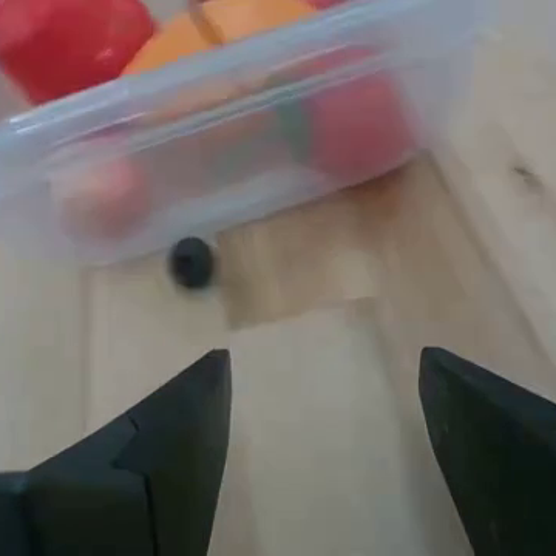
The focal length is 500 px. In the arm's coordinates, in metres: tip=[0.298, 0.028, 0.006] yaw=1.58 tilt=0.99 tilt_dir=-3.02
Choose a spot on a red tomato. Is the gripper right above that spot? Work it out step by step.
Red tomato: at (65, 44)
Going straight down, the gripper lands at: (336, 408)
Error right in the picture ≈ -0.080 m
Error up in the picture ≈ 0.114 m
Picture right, in the arm's axes = (cos(yaw), sin(yaw)) = (cos(1.58), sin(1.58)) = (-0.009, 1.000)
Picture up, in the arm's axes = (-sin(yaw), cos(yaw)) = (-1.000, -0.009)
Move = error right × picture right + error up × picture up = -0.080 × (-0.009, 1.000) + 0.114 × (-1.000, -0.009) = (-0.113, -0.081) m
Target = tip + move = (0.298, 0.028) + (-0.113, -0.081) = (0.185, -0.053) m
Distance to move = √((-0.113)² + (-0.081)²) = 0.139 m
Lined up (within 0.02 m)? 0.139 ≥ 0.02, so no
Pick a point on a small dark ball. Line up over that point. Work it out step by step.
Small dark ball: at (192, 257)
Going straight down, the gripper lands at: (336, 408)
Error right in the picture ≈ -0.041 m
Error up in the picture ≈ 0.047 m
Picture right, in the arm's axes = (cos(yaw), sin(yaw)) = (cos(1.58), sin(1.58)) = (-0.009, 1.000)
Picture up, in the arm's axes = (-sin(yaw), cos(yaw)) = (-1.000, -0.009)
Move = error right × picture right + error up × picture up = -0.041 × (-0.009, 1.000) + 0.047 × (-1.000, -0.009) = (-0.047, -0.041) m
Target = tip + move = (0.298, 0.028) + (-0.047, -0.041) = (0.251, -0.013) m
Distance to move = √((-0.047)² + (-0.041)²) = 0.062 m
Lined up already (within 0.02 m)? 0.062 ≥ 0.02, so no
